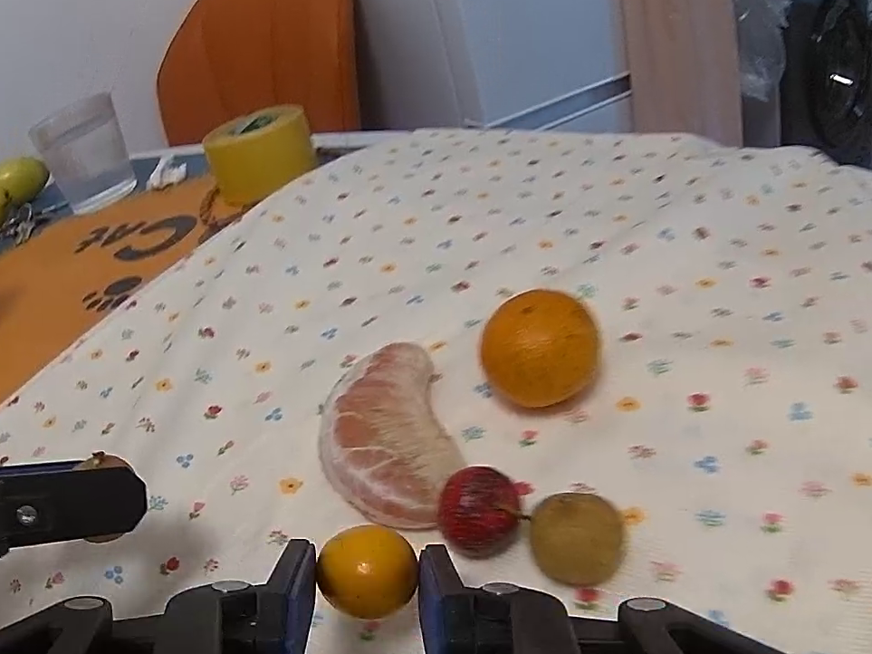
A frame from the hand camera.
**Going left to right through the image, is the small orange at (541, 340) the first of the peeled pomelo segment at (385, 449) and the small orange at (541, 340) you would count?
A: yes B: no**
B

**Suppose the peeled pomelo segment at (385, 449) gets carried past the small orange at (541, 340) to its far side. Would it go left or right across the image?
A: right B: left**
A

